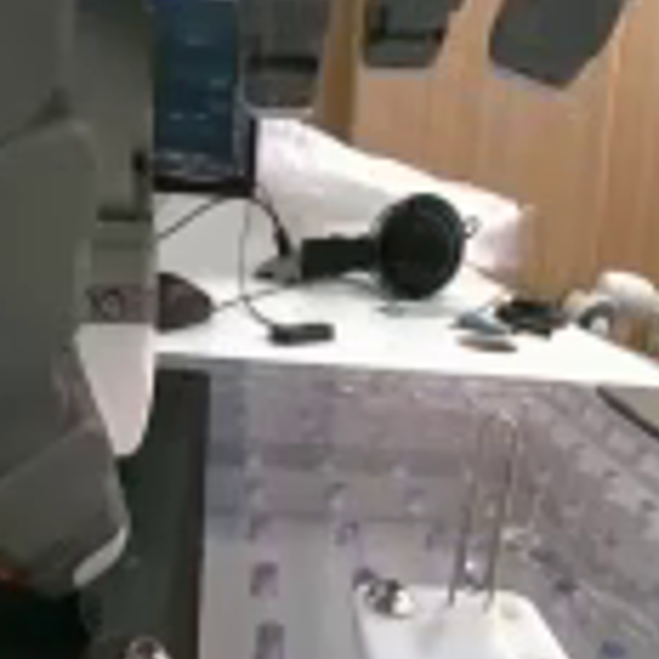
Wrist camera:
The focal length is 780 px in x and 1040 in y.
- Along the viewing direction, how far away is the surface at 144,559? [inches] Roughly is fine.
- Looks like 7 in.
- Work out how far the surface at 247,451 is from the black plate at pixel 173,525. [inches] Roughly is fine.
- Straight line: 3 in.
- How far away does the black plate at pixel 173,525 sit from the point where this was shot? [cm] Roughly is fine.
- It's roughly 19 cm from the lens.
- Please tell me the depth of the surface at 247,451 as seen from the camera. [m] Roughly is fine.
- It's 0.26 m away.
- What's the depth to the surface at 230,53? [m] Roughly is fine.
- It's 0.96 m away.
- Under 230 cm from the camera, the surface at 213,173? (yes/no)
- yes
